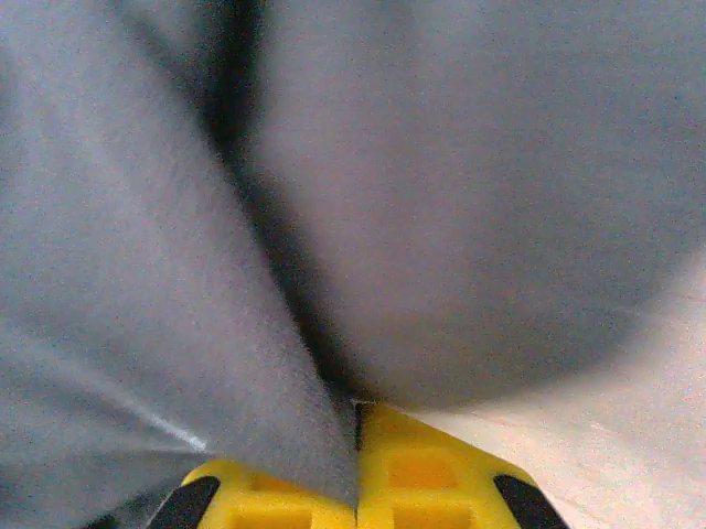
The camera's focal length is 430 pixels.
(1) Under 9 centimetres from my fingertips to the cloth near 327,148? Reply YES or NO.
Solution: YES.
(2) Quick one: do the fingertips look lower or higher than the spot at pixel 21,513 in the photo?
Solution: Higher.
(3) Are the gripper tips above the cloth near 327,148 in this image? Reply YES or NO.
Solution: NO.
